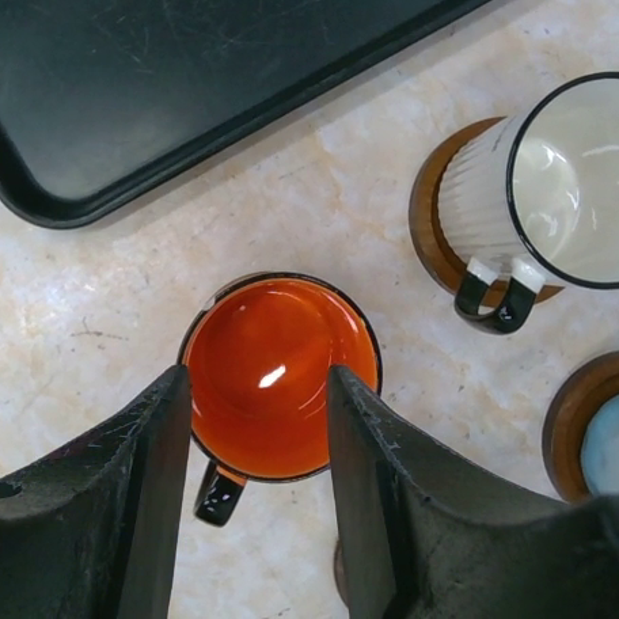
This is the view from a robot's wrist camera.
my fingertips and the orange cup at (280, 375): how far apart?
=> The orange cup at (280, 375) is 0.181 meters away.
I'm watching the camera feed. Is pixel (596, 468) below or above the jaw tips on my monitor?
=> In the 2D image, pixel (596, 468) is below the jaw tips.
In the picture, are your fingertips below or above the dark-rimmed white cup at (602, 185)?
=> The fingertips appear below the dark-rimmed white cup at (602, 185) in the picture.
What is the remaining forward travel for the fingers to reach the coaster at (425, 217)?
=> Roughly 0.167 meters ahead of the tips.
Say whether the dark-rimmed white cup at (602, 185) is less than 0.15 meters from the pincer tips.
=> No.
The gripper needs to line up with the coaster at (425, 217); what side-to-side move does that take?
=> Close to 0.089 meters to the right.
